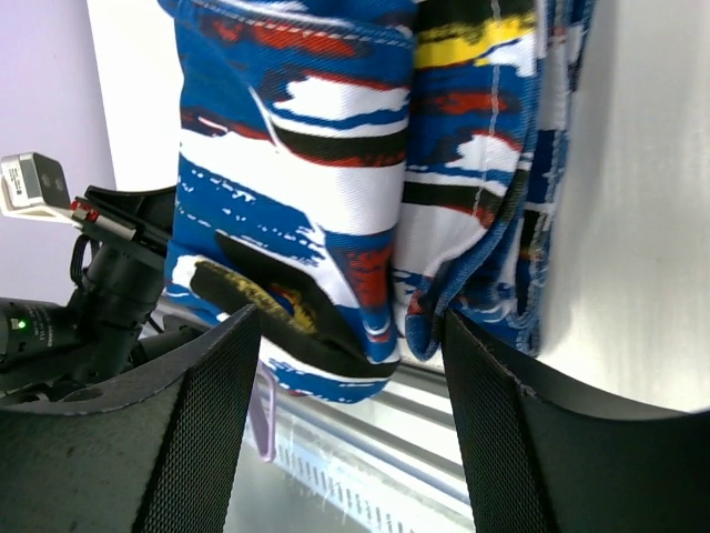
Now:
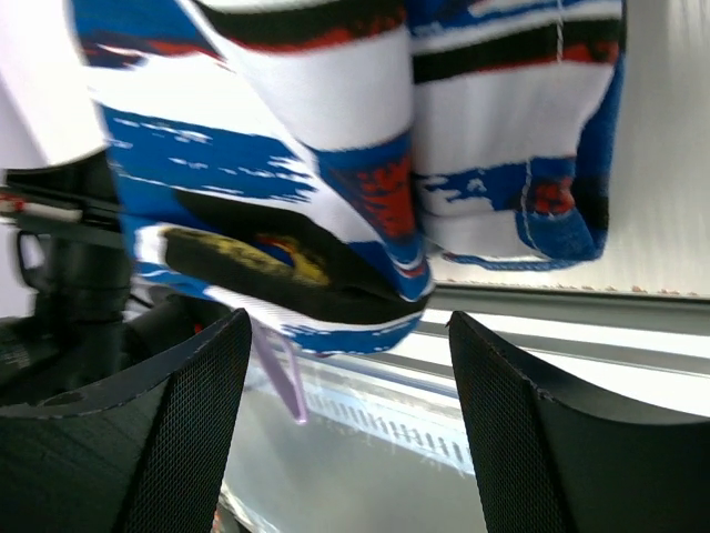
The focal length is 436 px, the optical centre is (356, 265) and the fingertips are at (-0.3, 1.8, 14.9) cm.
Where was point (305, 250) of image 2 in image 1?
[304, 303]
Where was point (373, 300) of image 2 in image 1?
[345, 355]
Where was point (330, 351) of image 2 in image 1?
[301, 390]
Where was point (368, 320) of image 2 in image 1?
[338, 371]
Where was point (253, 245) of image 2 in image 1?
[265, 290]
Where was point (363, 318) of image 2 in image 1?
[334, 368]
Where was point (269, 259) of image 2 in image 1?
[274, 303]
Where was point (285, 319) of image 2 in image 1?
[273, 353]
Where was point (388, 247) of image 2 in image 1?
[362, 313]
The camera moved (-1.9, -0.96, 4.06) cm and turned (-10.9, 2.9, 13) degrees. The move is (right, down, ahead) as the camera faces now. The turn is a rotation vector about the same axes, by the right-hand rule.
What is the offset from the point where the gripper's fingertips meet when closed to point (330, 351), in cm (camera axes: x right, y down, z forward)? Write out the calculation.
Match in image 1: (301, 390)
Lens distortion: small
With the camera's turn undone = (301, 390) rotated by (10.9, -2.9, -13) degrees = (301, 316)
Parallax in y = 316 - 351 = -35 px
Pixels from centre = 316 - 265 = 51 px
Depth = (focal length * move down - pixels from centre * move ahead) / parallax = (436 * (-0.96) - 51 * 4.06) / (-35) = (-418.56 - 207.06) / (-35) = -625.62 / (-35) = 17.9 cm
Right of the camera = (x - centre x) * depth / focal length = (330 - 356) * 17.9 / 436 = -1.1 cm
Down from the camera = (y - centre y) * depth / focal length = (351 - 265) * 17.9 / 436 = 3.5 cm
From the fingertips = (right, down, depth) - fingertips = (-1.1, 3.5, 17.9) - (-0.3, 1.8, 14.9) = (-0.8, 1.7, 3.0) cm
Between the fingers? no
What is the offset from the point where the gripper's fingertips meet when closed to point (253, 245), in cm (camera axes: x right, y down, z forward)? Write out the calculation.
Match in image 1: (265, 290)
Lens distortion: small
With the camera's turn undone = (265, 290) rotated by (10.9, -2.9, -13) degrees = (240, 230)
Parallax in y = 230 - 245 = -15 px
Pixels from centre = 230 - 265 = -35 px
Depth = (focal length * move down - pixels from centre * move ahead) / parallax = (436 * (-0.96) - (-35) * 4.06) / (-15) = (-418.56 - (-142.1)) / (-15) = -276.46 / (-15) = 18.4 cm
Right of the camera = (x - centre x) * depth / focal length = (253 - 356) * 18.4 / 436 = -4.3 cm
Down from the camera = (y - centre y) * depth / focal length = (245 - 265) * 18.4 / 436 = -0.8 cm
From the fingertips = (right, down, depth) - fingertips = (-4.3, -0.8, 18.4) - (-0.3, 1.8, 14.9) = (-4.0, -2.6, 3.5) cm
Between the fingers? no
